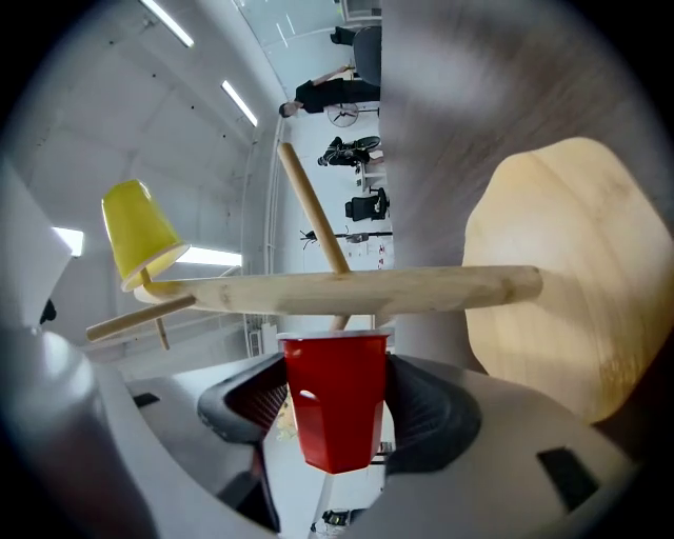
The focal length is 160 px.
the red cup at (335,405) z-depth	0.07 m.
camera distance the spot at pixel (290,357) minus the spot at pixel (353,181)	-3.13 m.
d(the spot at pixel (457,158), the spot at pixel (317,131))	4.90 m.
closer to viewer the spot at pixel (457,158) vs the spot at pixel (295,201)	The spot at pixel (457,158).
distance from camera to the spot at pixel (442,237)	0.18 m.
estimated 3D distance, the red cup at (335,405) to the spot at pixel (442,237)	0.21 m.
